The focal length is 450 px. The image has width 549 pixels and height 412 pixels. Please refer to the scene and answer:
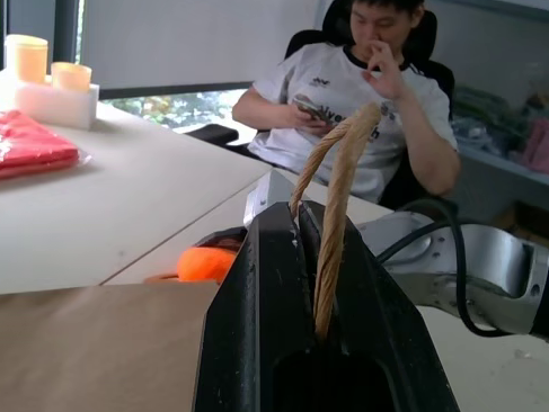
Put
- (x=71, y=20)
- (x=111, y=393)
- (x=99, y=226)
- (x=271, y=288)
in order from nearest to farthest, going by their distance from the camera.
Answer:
1. (x=271, y=288)
2. (x=111, y=393)
3. (x=99, y=226)
4. (x=71, y=20)

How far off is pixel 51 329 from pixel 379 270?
0.943 feet

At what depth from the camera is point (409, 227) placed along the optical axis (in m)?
0.318

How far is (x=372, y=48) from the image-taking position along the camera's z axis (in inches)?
38.99

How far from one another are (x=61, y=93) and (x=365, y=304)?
685 mm

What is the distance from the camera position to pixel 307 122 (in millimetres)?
1059

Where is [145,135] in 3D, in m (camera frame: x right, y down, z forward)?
(-0.221, -0.122, 0.754)

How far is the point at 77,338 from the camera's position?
29.1 centimetres

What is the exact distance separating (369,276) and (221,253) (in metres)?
0.324

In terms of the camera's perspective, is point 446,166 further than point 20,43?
Yes

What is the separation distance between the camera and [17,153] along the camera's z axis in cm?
50.0

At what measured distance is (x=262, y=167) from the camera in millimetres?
746

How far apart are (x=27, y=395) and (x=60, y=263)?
160 millimetres

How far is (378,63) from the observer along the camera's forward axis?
0.963 metres

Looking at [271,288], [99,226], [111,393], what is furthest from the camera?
[99,226]

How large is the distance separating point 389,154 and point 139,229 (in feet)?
2.460

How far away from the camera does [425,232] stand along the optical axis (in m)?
0.308

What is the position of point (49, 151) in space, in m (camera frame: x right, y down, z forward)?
(-0.276, -0.067, 0.528)

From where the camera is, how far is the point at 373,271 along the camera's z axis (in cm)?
6.9

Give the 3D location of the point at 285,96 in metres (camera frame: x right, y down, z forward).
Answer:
(0.029, -0.287, 1.154)

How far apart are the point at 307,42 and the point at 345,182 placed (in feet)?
3.936

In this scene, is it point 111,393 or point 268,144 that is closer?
point 111,393

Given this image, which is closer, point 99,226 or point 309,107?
point 99,226
